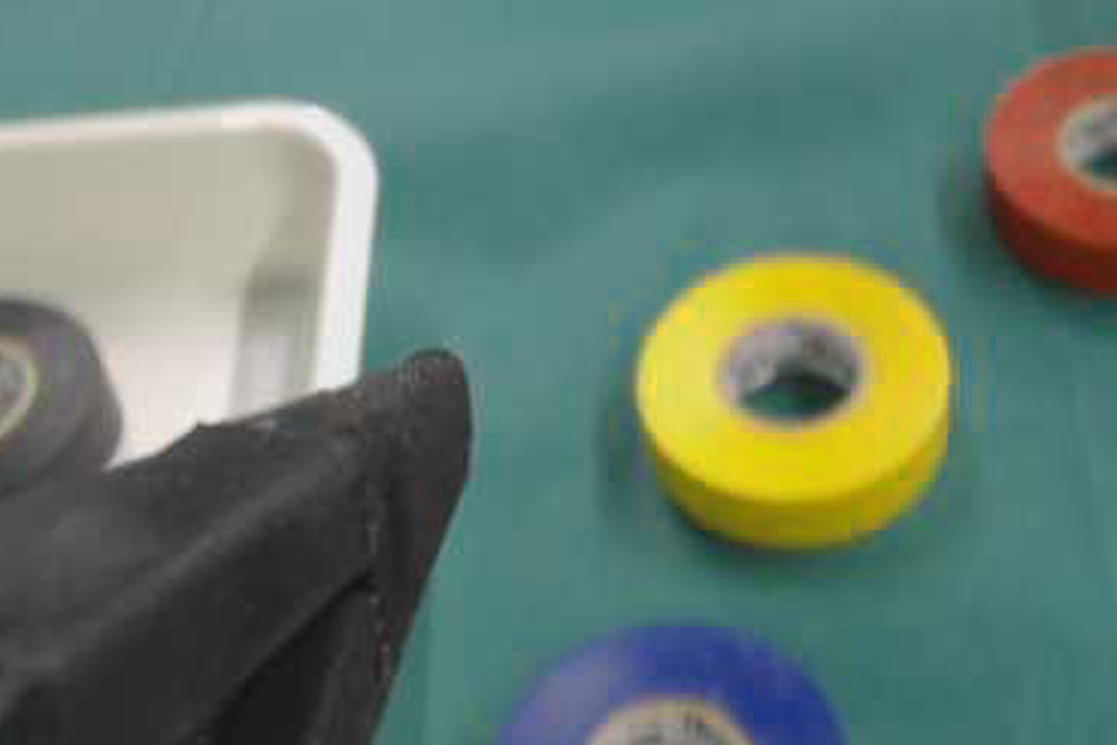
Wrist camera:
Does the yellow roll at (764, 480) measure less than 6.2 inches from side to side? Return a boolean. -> True
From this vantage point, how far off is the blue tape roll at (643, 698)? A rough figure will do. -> Approx. 16 inches
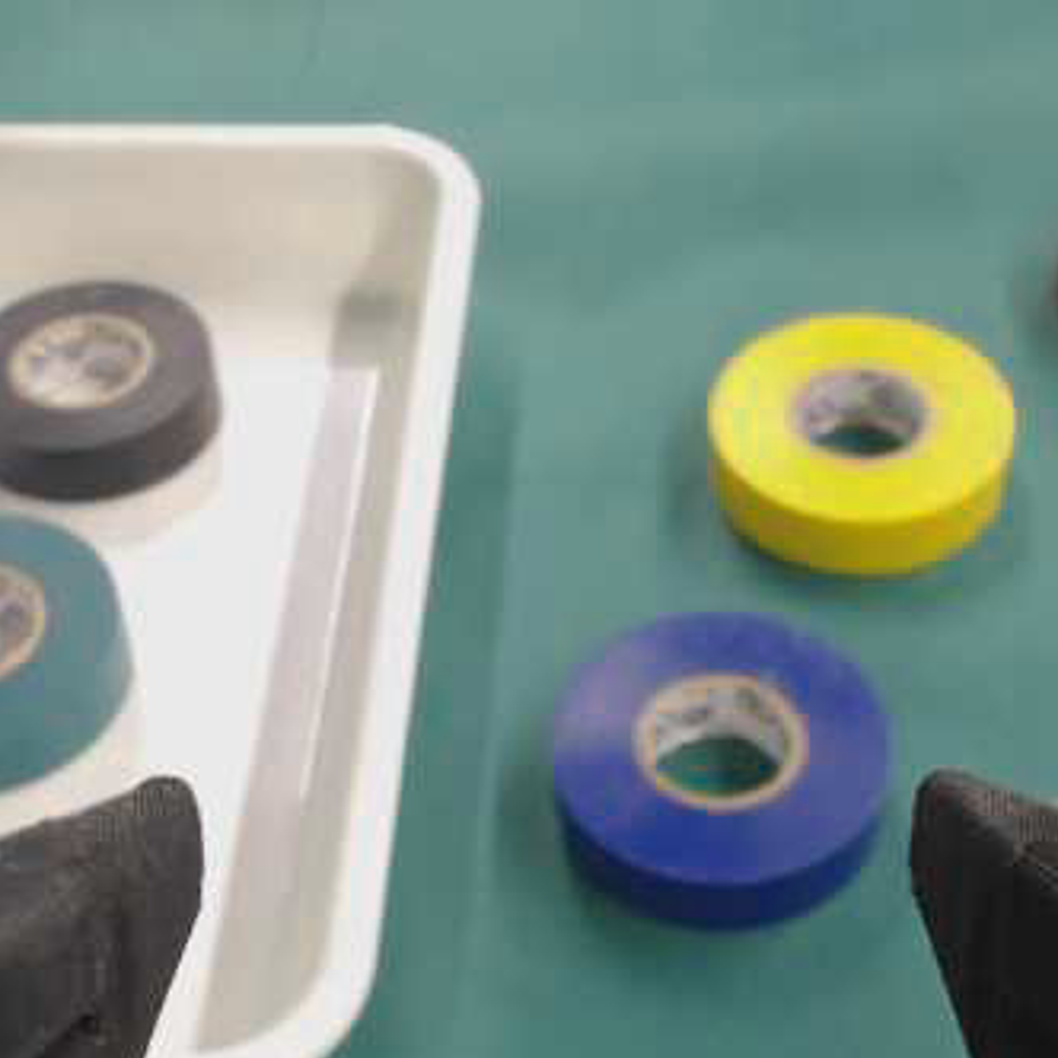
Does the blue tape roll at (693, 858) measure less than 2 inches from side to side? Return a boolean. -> False
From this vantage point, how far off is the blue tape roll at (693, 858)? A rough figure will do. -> Approx. 17 inches
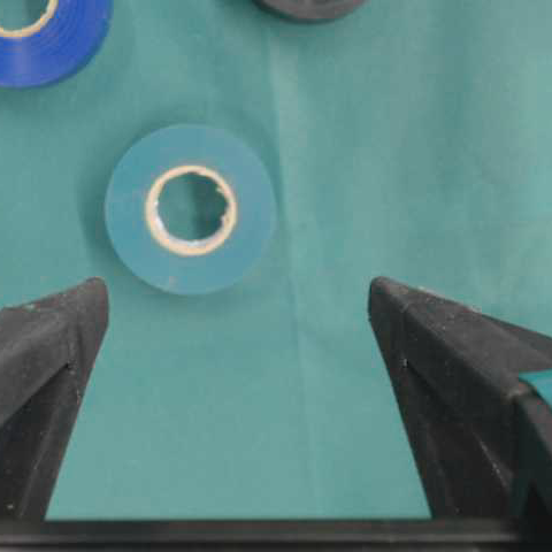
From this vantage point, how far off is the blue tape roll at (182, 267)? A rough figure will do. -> Approx. 12 inches
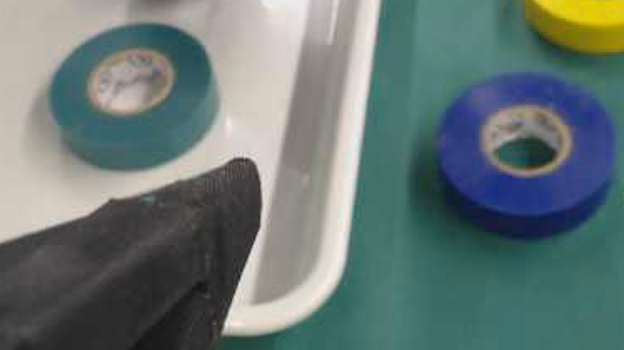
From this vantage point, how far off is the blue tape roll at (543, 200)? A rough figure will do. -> Approx. 17 inches
